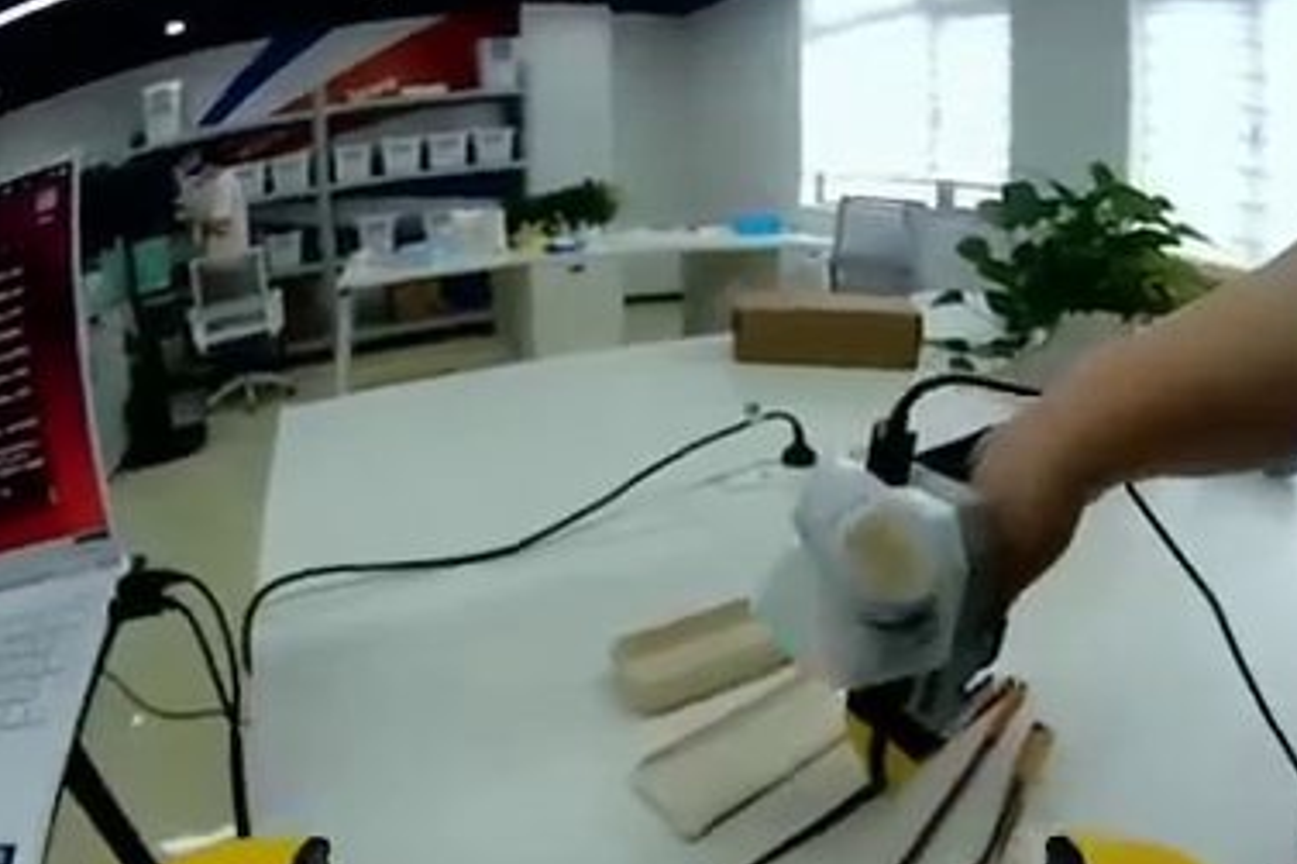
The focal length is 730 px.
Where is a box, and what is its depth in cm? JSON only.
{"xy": [827, 332], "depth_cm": 111.4}
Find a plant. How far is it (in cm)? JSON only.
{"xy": [1088, 249], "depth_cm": 99.3}
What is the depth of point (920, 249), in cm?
307.7
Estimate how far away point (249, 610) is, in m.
0.494
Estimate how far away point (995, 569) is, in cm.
25.9
